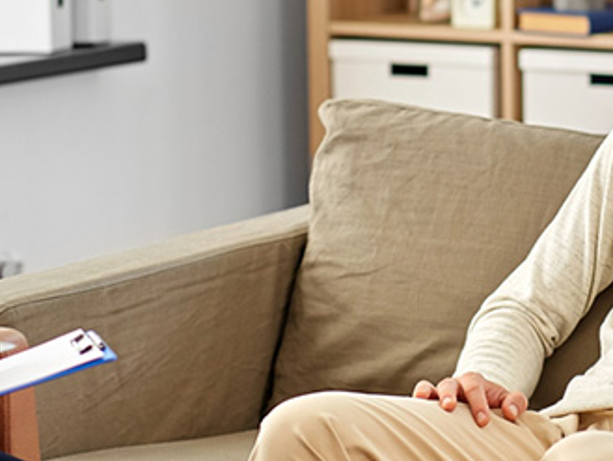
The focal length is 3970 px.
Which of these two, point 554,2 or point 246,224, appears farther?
point 554,2

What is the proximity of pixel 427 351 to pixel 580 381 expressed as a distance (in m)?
0.61

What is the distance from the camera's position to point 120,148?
745cm

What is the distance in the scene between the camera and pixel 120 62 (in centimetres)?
708

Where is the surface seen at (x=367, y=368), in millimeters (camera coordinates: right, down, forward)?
(80, 180, 5183)

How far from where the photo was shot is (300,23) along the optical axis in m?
8.32

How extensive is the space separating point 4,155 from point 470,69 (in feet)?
3.66

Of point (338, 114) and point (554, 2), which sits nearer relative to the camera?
point (338, 114)

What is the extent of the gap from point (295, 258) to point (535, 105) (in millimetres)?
2253

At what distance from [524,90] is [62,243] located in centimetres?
99

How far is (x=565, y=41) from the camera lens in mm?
7510

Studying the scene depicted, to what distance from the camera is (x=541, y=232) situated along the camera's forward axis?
5102 millimetres

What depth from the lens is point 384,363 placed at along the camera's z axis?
16.9 feet

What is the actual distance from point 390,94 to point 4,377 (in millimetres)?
3894

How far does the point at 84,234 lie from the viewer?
24.2 feet

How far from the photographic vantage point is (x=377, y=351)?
519cm

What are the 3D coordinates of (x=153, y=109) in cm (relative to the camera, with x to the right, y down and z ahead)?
(-29, -23, 760)

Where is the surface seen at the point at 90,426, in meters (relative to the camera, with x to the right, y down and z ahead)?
(-0.27, 0.24, 4.96)

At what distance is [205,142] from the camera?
7.87m

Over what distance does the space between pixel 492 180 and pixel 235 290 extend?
0.37m
